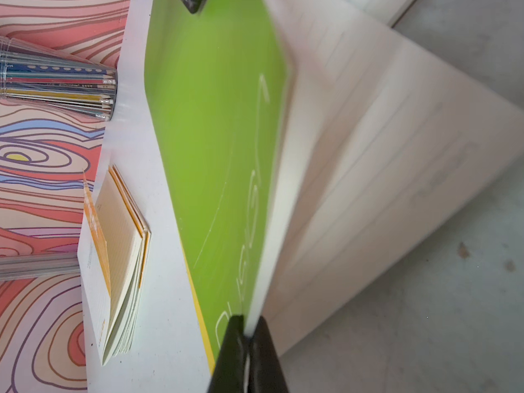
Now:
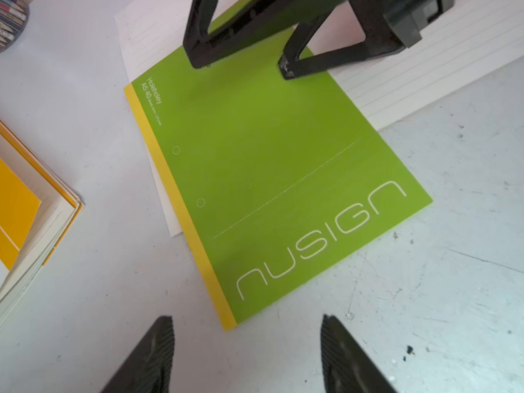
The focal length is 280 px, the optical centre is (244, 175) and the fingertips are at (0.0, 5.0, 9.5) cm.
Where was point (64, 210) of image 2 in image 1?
[138, 239]
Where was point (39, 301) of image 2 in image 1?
[141, 318]
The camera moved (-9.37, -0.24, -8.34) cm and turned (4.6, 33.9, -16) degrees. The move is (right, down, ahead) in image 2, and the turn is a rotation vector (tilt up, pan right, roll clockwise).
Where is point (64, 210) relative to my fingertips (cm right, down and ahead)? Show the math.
Match in image 1: (138, 239)
Lens distortion: small
With the camera's turn undone = (138, 239) rotated by (-4.6, -33.9, 16) degrees = (-191, 226)
Shift in x = -191 - 64 = -255 px
Pixels from centre = -191 - 244 = -435 px
Depth = (focal length * move right - pixels from centre * move ahead) / shift = (280 * (-9.37) - (-435) * (-8.34)) / (-255) = (-2623.6 - 3627.9) / (-255) = -6251.5 / (-255) = 24.5 cm
Right of the camera: about -15.7 cm
Down from the camera: about 2.9 cm
Offset = (right, down, depth) - fingertips = (-15.7, 2.9, 24.5) - (0.0, 5.0, 9.5) = (-15.7, -2.1, 15.0) cm
Between the fingers? no
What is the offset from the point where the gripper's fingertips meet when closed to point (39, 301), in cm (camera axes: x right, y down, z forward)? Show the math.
Match in image 1: (141, 318)
Lens distortion: small
With the camera's turn undone = (141, 318) rotated by (-4.6, -33.9, 16) degrees = (-251, 369)
Shift in x = -251 - 39 = -290 px
Pixels from centre = -251 - 244 = -495 px
Depth = (focal length * move right - pixels from centre * move ahead) / shift = (280 * (-9.37) - (-495) * (-8.34)) / (-290) = (-2623.6 - 4128.3) / (-290) = -6751.9 / (-290) = 23.3 cm
Right of the camera: about -17.1 cm
Down from the camera: about 9.9 cm
Offset = (right, down, depth) - fingertips = (-17.1, 9.9, 23.3) - (0.0, 5.0, 9.5) = (-17.1, 4.9, 13.8) cm
Between the fingers? no
